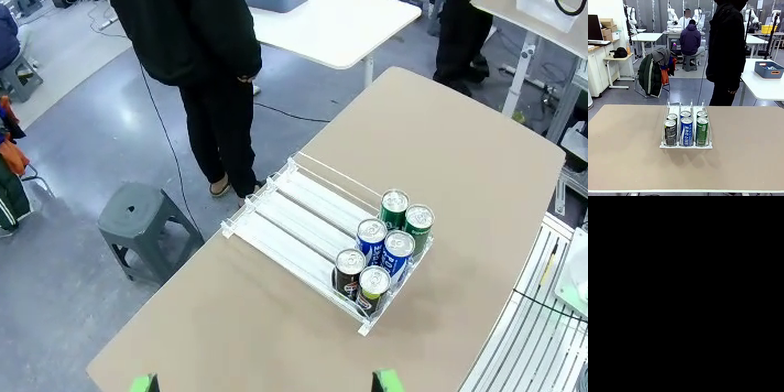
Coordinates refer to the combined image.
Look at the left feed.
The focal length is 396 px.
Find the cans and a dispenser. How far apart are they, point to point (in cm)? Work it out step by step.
Cans: pixel (389, 251), depth ≈ 63.4 cm
Dispenser: pixel (282, 215), depth ≈ 86.7 cm
Offset in the image plane ≈ 18.7 cm
Depth offset = 86.7 − 63.4 = 23.3 cm
Total distance = √(offset in the image plane² + depth offset²) = √(18.7² + 23.3²) = 29.9 cm
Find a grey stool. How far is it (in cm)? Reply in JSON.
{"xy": [142, 220], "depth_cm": 152.2}
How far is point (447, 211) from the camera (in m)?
0.82
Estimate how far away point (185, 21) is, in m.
1.07
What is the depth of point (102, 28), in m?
3.49
